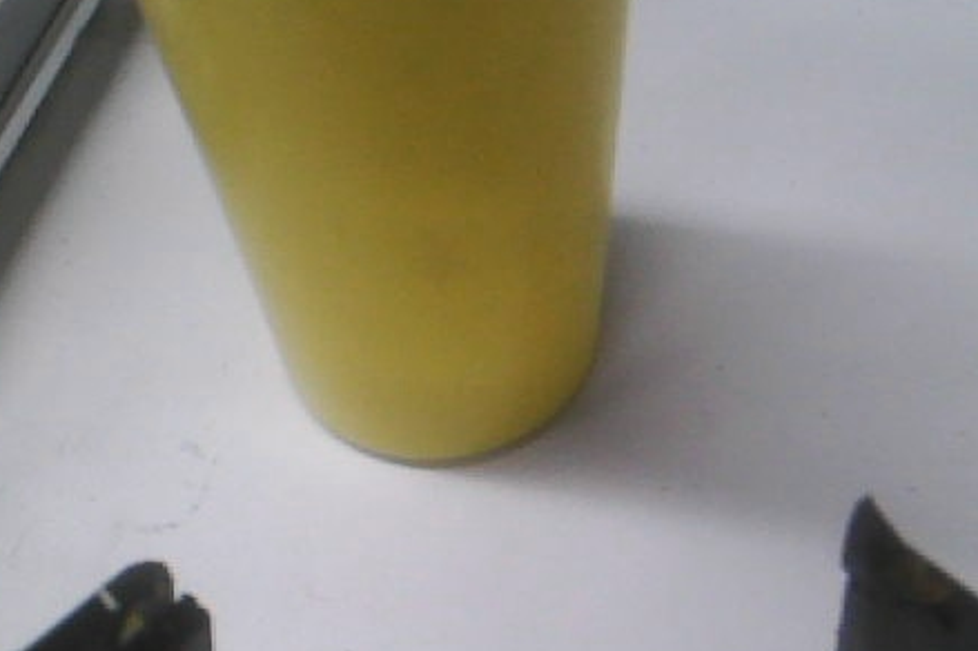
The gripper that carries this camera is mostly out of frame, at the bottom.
The distance from the fingertips to the tall yellow plastic squeeze bottle @ (384,3) is 7 cm.
